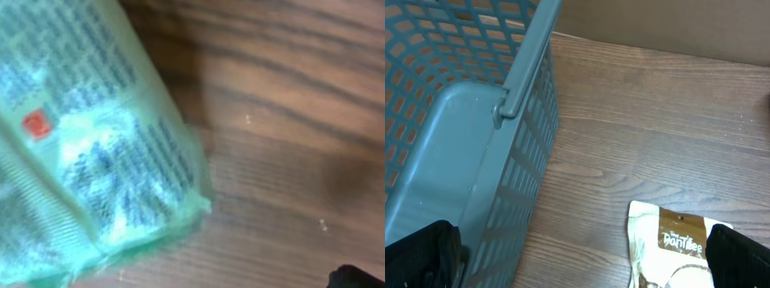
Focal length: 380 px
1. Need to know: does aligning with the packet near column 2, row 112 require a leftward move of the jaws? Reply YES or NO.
YES
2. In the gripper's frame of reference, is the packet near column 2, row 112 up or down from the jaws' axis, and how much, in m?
Move 0.045 m up.
